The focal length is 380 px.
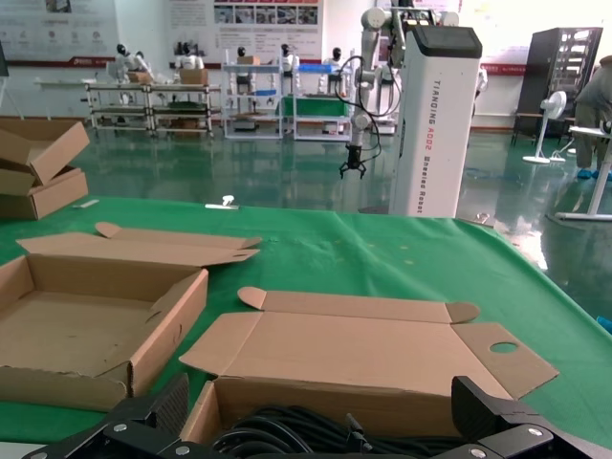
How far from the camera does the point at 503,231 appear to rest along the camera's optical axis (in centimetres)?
249.7

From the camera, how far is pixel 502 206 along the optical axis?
2991mm

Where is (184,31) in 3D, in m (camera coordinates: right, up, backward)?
(-1.802, 2.913, -5.409)

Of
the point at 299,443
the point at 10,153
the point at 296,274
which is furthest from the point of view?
the point at 10,153

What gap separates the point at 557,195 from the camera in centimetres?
329.1

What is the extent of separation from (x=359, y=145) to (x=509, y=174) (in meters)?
2.664

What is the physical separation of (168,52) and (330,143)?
276.0cm

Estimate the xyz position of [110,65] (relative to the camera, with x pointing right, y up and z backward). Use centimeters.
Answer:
(-283.4, 237.8, -532.6)

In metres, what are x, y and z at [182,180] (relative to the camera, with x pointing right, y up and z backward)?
(-1.157, 0.467, -3.445)

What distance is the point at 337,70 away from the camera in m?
5.164

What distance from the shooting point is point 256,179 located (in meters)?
3.578

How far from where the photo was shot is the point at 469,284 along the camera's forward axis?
1.810 ft

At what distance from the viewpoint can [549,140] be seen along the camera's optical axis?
5.190 metres

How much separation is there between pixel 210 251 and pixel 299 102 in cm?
488.5

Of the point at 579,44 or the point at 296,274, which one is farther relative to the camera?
the point at 579,44

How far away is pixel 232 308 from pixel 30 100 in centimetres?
703.4

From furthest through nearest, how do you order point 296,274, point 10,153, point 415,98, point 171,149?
1. point 171,149
2. point 415,98
3. point 10,153
4. point 296,274

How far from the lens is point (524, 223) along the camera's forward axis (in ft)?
8.661

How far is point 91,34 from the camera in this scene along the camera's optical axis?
5.462 m

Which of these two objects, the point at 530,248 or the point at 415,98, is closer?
the point at 415,98

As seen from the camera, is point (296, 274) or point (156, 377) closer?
point (156, 377)

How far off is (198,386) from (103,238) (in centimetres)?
39.6

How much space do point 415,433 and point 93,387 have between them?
257 millimetres
